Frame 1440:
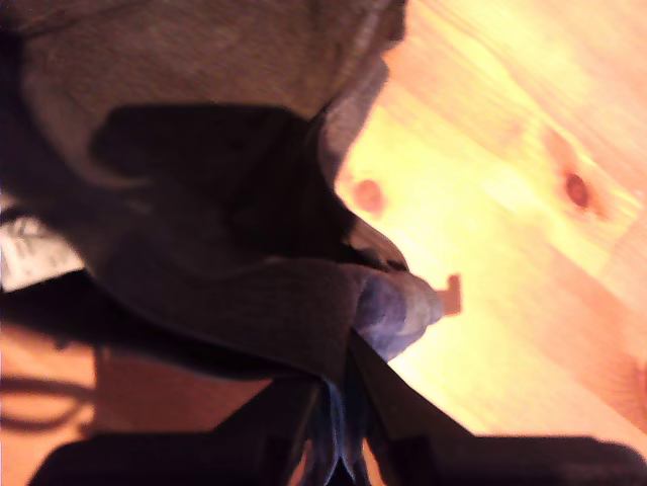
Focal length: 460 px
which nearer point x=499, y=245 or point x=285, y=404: Point x=285, y=404
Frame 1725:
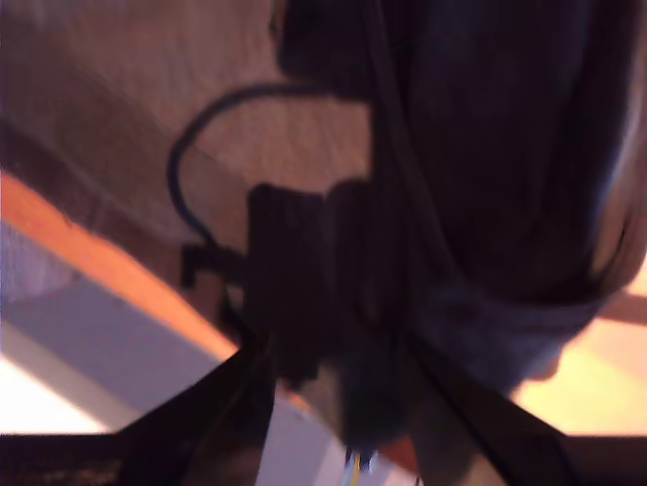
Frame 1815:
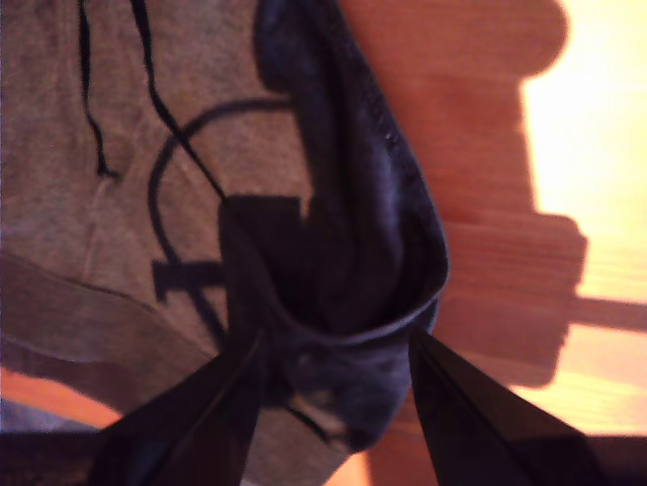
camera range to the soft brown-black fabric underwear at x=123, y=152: 180 millimetres
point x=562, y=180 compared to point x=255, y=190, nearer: Point x=562, y=180
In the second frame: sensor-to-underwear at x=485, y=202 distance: 152 millimetres
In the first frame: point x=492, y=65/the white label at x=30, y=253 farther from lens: Point x=492, y=65
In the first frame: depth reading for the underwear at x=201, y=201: 201 millimetres
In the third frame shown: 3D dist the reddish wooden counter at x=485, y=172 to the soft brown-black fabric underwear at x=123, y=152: 135 millimetres
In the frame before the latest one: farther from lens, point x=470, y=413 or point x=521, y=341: Point x=521, y=341
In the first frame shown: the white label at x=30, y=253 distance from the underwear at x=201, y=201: 69 millimetres
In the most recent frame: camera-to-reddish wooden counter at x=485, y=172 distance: 144 millimetres
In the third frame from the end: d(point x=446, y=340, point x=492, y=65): 139 millimetres
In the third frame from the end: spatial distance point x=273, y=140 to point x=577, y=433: 208 millimetres
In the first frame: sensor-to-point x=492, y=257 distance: 229 millimetres
